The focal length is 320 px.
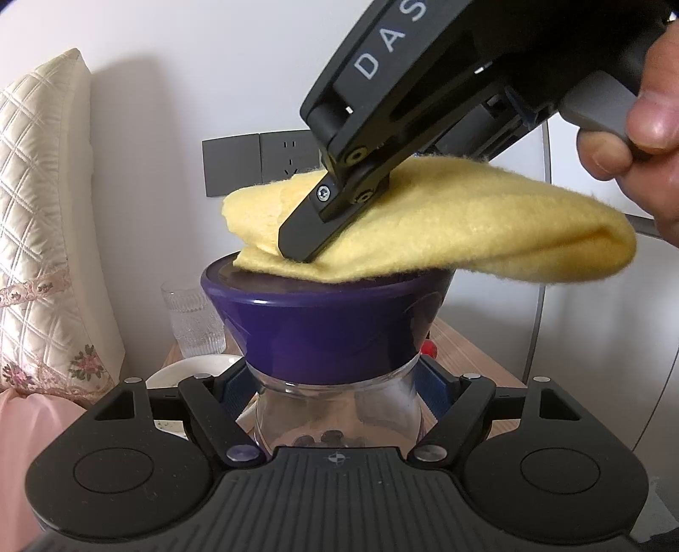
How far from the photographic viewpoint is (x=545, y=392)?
79 mm

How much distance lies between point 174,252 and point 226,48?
37.1 centimetres

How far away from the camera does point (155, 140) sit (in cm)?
43.3

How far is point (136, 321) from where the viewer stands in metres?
0.537

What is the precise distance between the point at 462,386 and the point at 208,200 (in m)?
0.501

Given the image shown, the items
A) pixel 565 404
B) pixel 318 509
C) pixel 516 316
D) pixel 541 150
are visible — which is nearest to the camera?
pixel 318 509

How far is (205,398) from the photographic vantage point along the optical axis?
0.084 metres

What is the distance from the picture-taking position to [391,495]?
0.048 meters

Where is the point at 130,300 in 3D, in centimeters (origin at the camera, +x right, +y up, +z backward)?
(-40.0, -3.1, -52.2)

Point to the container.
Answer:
[329,418]

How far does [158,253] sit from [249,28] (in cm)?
43.4

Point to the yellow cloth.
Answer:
[446, 221]

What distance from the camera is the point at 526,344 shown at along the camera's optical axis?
0.685 meters

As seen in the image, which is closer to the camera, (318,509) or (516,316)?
(318,509)

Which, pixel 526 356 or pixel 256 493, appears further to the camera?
pixel 526 356

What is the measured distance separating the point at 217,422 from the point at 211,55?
1.866ft

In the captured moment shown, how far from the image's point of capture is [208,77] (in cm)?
41.7

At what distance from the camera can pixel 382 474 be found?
0.054m

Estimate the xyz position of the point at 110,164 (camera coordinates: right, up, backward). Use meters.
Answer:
(-0.404, 0.214, -0.431)
